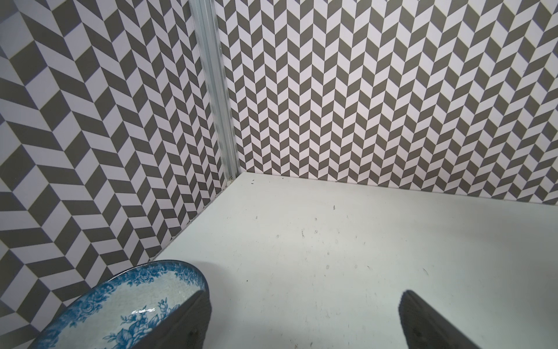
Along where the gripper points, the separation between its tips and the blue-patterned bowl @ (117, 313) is 0.075 metres.
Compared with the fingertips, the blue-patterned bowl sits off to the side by 0.200 metres left.
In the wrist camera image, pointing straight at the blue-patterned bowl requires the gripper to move down.
